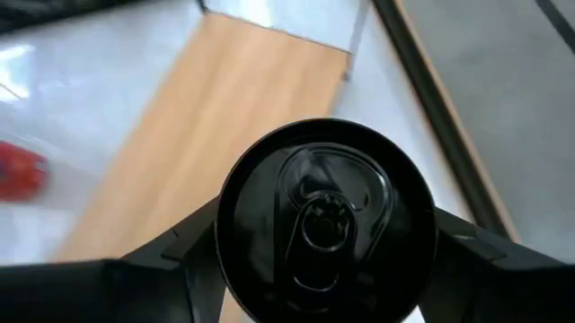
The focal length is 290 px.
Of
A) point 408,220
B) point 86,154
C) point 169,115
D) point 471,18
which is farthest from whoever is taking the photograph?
point 471,18

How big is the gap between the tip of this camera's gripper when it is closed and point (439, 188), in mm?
272

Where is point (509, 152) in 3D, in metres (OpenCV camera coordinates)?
(0.761, -0.024, 0.983)

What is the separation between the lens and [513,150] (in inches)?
38.89

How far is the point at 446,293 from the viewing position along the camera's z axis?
2.81 inches

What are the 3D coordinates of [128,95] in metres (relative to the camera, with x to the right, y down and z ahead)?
(-0.220, -0.089, 0.401)

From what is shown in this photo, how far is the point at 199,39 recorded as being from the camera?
36.2 centimetres

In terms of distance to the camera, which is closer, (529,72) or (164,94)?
(164,94)

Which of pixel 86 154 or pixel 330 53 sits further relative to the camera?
pixel 86 154

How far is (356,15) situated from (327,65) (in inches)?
5.53

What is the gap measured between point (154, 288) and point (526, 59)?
147.5 centimetres

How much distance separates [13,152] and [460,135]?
1.604 feet

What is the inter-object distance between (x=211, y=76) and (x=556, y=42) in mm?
1418

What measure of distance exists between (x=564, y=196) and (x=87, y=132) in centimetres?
127.5

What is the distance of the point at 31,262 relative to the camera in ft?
1.097

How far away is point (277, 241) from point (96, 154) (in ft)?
1.244

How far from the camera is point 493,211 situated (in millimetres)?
304

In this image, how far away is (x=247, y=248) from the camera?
0.085m

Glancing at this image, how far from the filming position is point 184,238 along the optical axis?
0.071 m

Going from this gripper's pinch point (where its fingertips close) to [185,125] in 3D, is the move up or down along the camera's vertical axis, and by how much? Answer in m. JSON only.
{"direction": "up", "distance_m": 0.057}

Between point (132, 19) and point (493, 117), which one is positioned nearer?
point (132, 19)

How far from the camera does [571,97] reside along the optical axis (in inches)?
40.94

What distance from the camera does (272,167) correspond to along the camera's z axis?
3.52 inches

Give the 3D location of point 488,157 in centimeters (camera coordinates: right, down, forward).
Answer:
(68.1, -0.9, 97.5)

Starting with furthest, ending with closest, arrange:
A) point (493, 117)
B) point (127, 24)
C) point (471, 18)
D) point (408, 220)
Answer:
point (471, 18), point (493, 117), point (127, 24), point (408, 220)

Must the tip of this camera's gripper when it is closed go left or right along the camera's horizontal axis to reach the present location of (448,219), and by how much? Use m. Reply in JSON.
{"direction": "right", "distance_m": 0.034}

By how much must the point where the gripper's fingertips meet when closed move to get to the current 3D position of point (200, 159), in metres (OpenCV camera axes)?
(-0.101, -0.019, 0.197)
